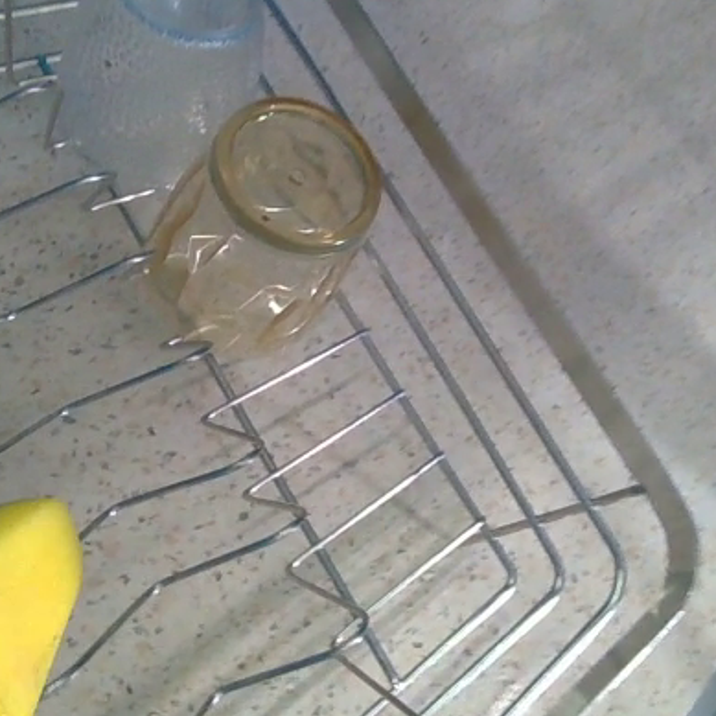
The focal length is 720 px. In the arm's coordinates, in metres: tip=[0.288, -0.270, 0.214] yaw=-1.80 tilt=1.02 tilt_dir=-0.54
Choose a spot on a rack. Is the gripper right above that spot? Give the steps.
Rack: pixel (264, 575)
Going straight down, the gripper lands at: (184, 606)
Offset right in the picture ~ 0.027 m
Offset up in the picture ~ 0.011 m
Picture right, in the arm's axes = (cos(yaw), sin(yaw)) = (cos(-1.80), sin(-1.80)) = (-0.227, -0.974)
Picture up, in the arm's axes = (-sin(yaw), cos(yaw)) = (0.974, -0.227)
Move = offset right * picture right + offset up * picture up = 0.027 * (-0.227, -0.974) + 0.011 * (0.974, -0.227) = (0.005, -0.029) m
Goal = tip + move = (0.288, -0.270) + (0.005, -0.029) = (0.293, -0.299) m
Length of the move = sqrt(0.005**2 + (-0.029)**2) = 0.029 m
Lined up (within 0.02 m)? 0.029 >= 0.02, so no
